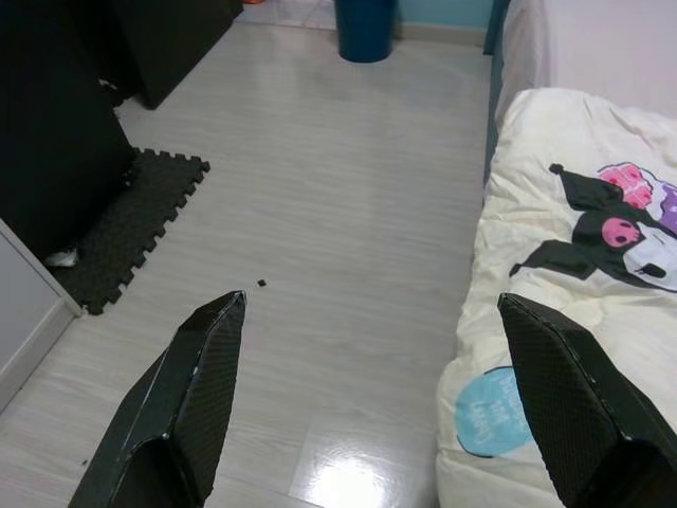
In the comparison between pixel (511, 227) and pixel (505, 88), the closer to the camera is pixel (511, 227).
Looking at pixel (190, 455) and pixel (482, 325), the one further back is pixel (482, 325).
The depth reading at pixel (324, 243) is 108.8 cm.
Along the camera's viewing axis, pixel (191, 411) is 7.3 cm out.
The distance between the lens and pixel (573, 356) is 8.0 cm.
